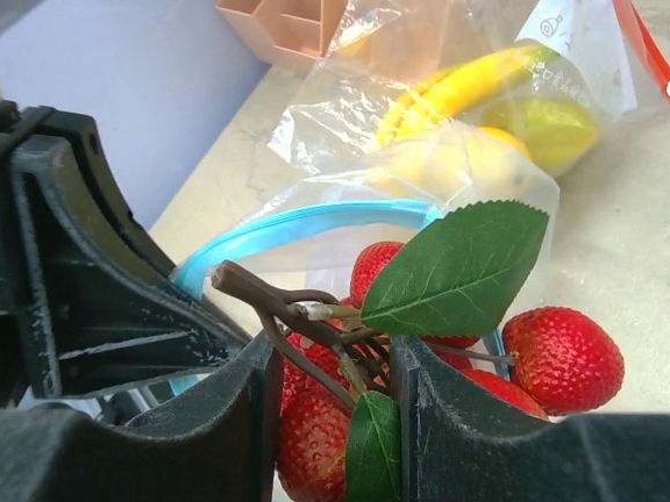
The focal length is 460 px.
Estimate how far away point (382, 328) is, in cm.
12.6
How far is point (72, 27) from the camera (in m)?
0.487
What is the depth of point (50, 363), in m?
0.164
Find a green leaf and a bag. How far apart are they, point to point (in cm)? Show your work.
Green leaf: at (451, 284), depth ≈ 12.8 cm
Bag: at (544, 72), depth ≈ 29.1 cm
Gap across the image ≈ 16.9 cm
Depth gap = 29.1 - 12.8 = 16.3 cm
Total distance = sqrt(gap across the image^2 + depth gap^2) = sqrt(16.9^2 + 16.3^2) = 23.5 cm
